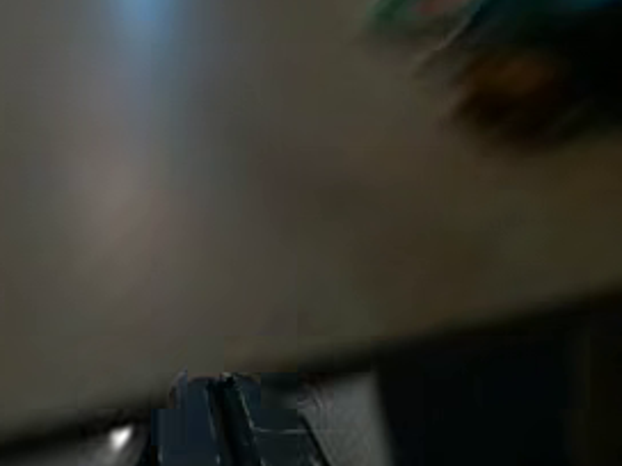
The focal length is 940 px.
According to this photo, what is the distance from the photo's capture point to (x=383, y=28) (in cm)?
44.0

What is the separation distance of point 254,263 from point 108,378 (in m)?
0.065

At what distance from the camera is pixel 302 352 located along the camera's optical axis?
0.832 ft

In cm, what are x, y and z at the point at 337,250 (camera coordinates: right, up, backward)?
(0.7, -0.6, -29.4)

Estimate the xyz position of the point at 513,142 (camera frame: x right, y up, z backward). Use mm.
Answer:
(72, 32, -358)

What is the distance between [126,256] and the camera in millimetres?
281

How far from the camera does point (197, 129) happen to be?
1.148 ft

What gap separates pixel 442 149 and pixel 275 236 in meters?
0.085

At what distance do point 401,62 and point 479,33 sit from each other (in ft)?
0.107

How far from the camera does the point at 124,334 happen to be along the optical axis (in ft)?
0.827

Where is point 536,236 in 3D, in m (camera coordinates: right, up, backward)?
(0.070, -0.002, -0.312)

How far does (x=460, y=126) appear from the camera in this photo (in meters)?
0.366

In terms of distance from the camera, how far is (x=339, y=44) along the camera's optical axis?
1.389 ft

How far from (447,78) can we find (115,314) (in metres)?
0.198

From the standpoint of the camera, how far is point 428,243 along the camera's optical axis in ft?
0.990

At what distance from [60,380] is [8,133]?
0.135 m

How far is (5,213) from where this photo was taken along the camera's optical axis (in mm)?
293

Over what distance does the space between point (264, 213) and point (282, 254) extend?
22 mm
